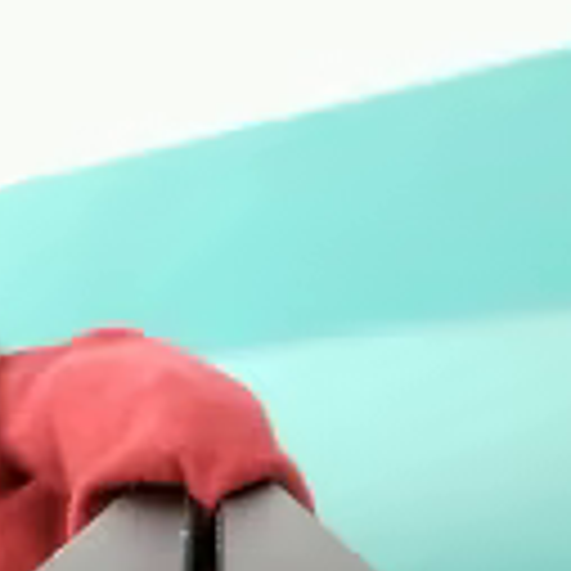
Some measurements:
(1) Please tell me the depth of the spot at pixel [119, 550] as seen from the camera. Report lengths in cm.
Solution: 12.5 centimeters
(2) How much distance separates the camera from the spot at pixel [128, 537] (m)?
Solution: 0.130 meters
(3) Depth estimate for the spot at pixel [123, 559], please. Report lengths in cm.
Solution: 12.2 centimeters
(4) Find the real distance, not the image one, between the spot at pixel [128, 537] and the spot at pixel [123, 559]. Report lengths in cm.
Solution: 0.8 centimeters
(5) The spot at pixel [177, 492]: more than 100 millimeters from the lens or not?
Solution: yes
